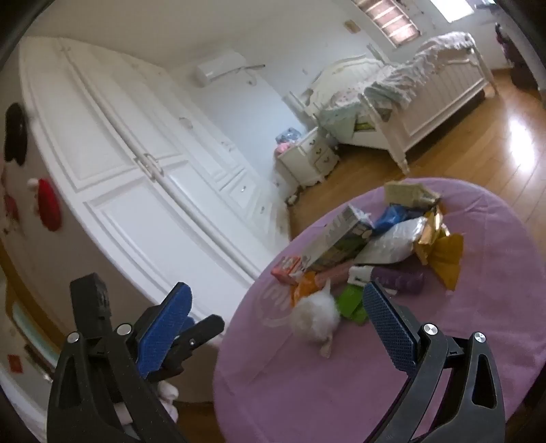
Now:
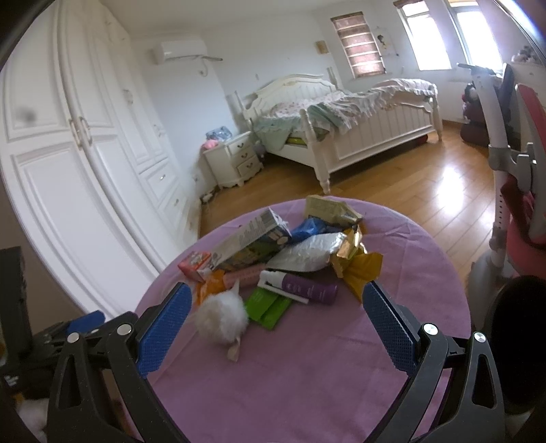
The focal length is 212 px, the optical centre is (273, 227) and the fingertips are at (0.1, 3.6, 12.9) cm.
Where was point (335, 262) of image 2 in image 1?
[418, 250]
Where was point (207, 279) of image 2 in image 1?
[299, 281]
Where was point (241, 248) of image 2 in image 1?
[328, 248]
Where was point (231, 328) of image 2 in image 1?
[323, 326]
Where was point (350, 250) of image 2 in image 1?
[432, 235]
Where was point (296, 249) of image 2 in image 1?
[381, 240]
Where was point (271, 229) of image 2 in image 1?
[353, 225]
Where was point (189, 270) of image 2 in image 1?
[281, 275]
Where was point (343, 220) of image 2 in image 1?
[423, 203]
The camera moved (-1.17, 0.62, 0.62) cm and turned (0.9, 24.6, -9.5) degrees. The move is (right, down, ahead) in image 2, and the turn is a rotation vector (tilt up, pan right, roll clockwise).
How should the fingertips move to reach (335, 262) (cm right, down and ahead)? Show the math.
In image 1: (418, 250)
Lens distortion: too large to triangulate
Depth ≈ 25.9 cm
Right of the camera ≈ 7.8 cm
Down from the camera ≈ 4.6 cm
Offset = (right, down, depth) - fingertips = (7.8, 4.6, 25.9) - (0.1, 3.6, 12.9) = (7.7, 1.0, 13.0) cm
Would closing now pinch that exact spot? no
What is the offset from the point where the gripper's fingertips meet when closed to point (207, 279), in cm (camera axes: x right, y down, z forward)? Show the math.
In image 1: (299, 281)
Lens distortion: too large to triangulate
Depth ≈ 32.7 cm
Right of the camera ≈ -10.8 cm
Down from the camera ≈ 8.5 cm
Offset = (right, down, depth) - fingertips = (-10.8, 8.5, 32.7) - (0.1, 3.6, 12.9) = (-10.9, 4.9, 19.8) cm
Would closing now pinch that exact spot? no
